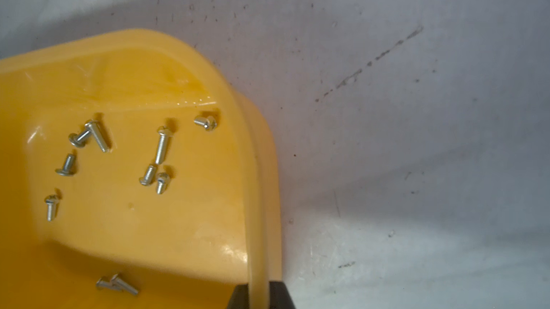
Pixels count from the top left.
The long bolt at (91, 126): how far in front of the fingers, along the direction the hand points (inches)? The forward offset of the long bolt at (91, 126) from the gripper's fingertips along the gripper's axis is 4.2 in.
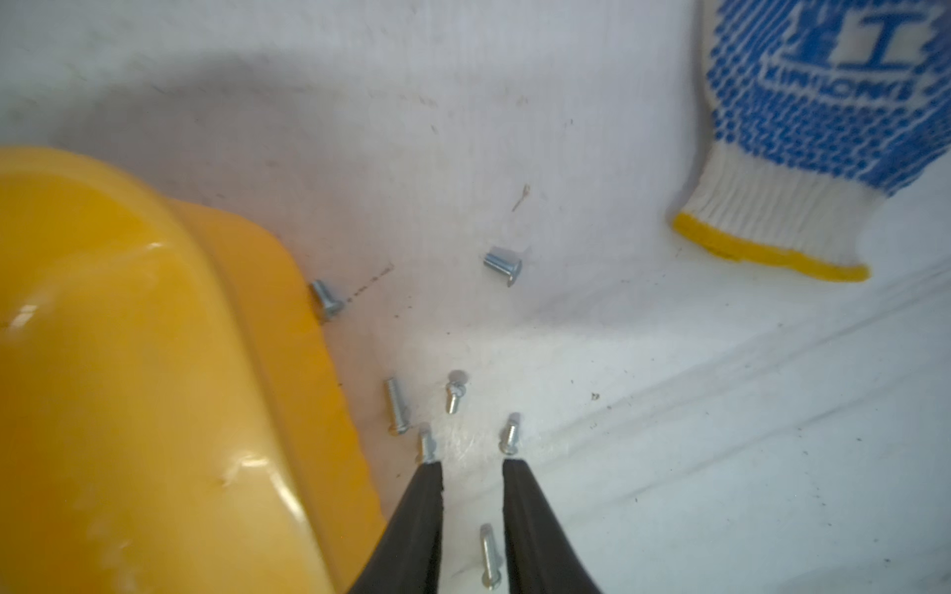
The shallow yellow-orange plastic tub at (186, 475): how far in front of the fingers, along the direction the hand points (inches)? The forward offset of the shallow yellow-orange plastic tub at (186, 475) from the gripper's fingertips along the gripper's axis is 1.7 in.
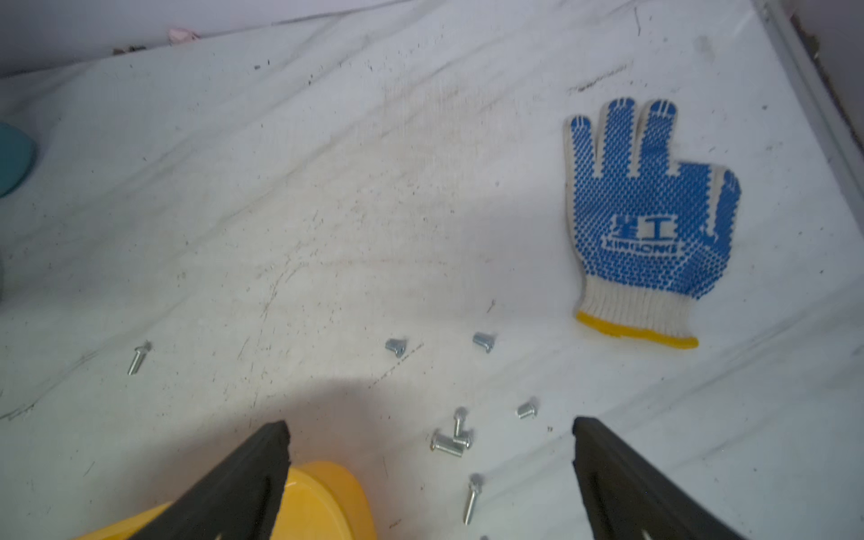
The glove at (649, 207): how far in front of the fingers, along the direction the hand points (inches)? The forward offset of the glove at (649, 207) from the gripper's fingertips along the gripper's axis is 6.8 in.
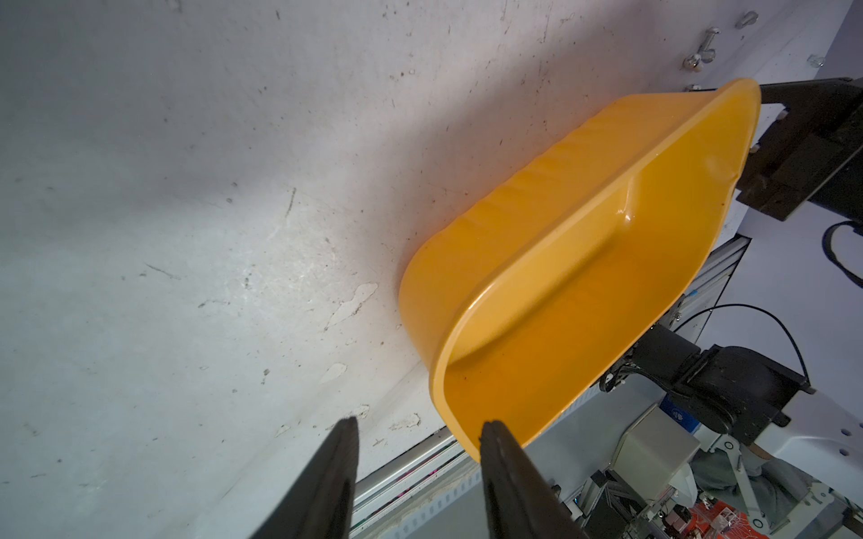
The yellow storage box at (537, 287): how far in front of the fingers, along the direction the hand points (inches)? The forward offset of the yellow storage box at (537, 287) from the gripper's fingertips along the gripper's axis is 6.3 in.
